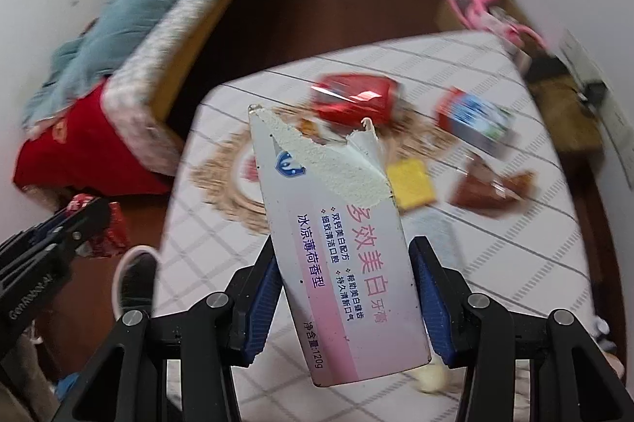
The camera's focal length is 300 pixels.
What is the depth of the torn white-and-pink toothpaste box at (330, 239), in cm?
9.7
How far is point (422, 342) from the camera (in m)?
0.086
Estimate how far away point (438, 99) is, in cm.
38.6
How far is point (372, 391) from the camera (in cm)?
23.1
